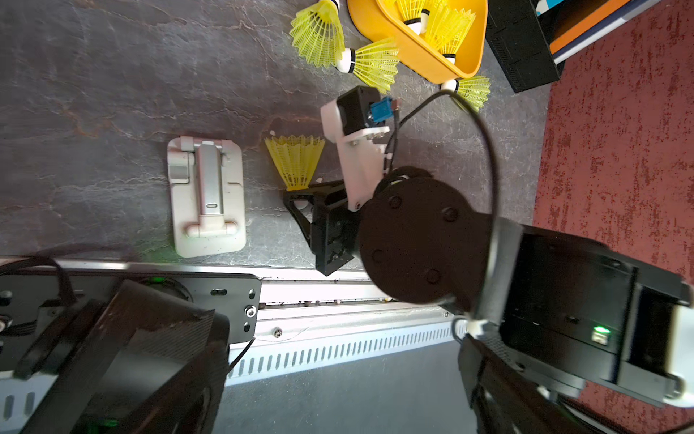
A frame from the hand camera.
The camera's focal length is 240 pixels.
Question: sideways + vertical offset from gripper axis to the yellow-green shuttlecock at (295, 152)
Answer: Left: 0.054 m, up: 0.023 m

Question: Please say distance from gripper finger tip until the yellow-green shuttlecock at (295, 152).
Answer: 0.218 m

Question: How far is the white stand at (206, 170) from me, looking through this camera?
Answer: 0.233 m

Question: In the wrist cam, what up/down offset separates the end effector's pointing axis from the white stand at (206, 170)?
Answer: Up: 0.018 m

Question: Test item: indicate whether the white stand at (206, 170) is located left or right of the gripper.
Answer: Left

